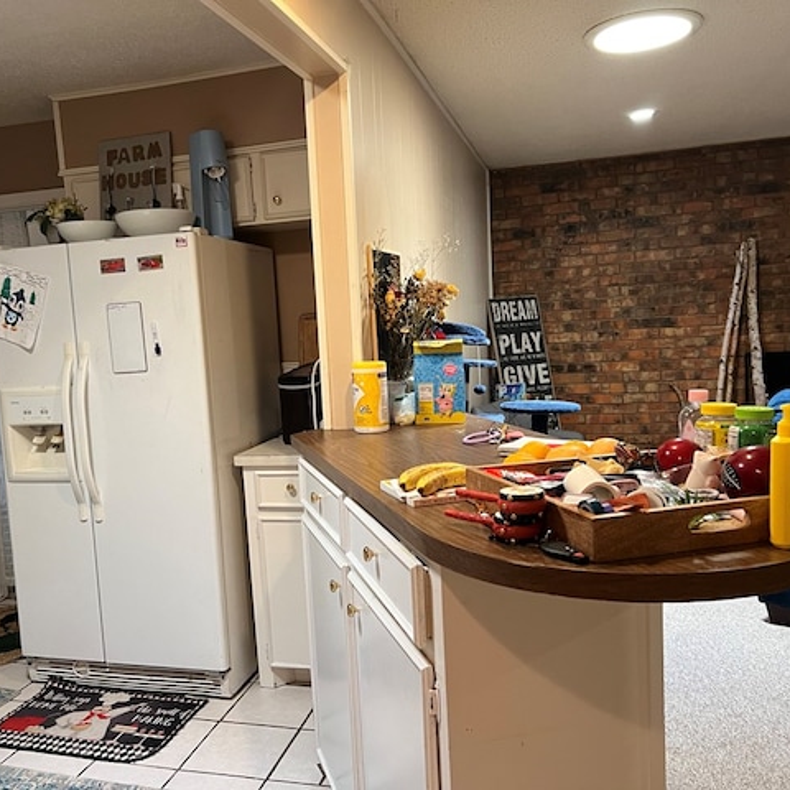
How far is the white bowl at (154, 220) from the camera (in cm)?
290.4
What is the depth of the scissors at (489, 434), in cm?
194.0
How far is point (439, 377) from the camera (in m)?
2.38
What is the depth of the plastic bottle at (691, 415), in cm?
138.6
